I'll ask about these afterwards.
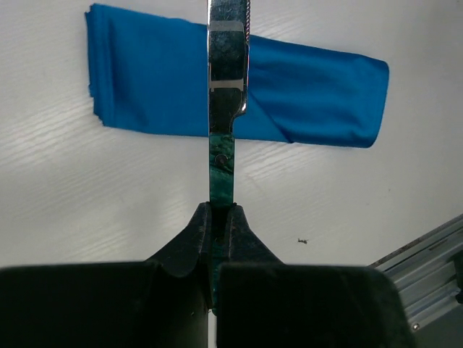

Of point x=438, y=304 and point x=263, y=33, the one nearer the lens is point x=263, y=33.
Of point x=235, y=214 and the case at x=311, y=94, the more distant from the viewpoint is the case at x=311, y=94.
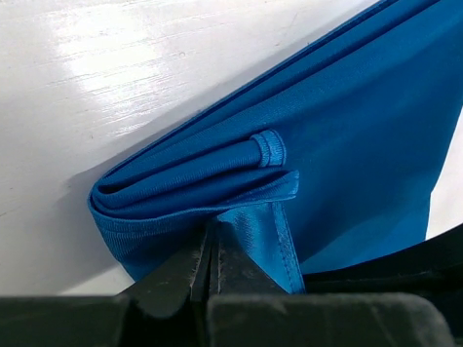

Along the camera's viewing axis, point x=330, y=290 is 165 mm out.
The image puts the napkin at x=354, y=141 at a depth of 179 mm.
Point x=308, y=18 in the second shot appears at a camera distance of 128 mm.
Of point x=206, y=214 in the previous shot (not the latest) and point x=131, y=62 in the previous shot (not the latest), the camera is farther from point x=131, y=62 in the previous shot (not the latest).
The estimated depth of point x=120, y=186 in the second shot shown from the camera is 116 mm.
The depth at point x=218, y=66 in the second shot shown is 117 mm.
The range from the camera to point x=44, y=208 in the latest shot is 107 mm.
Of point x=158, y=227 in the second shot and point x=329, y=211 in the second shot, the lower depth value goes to point x=158, y=227 in the second shot.
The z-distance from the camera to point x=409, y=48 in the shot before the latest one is 283 mm.
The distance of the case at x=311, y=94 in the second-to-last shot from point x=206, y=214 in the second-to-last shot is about 175 mm.
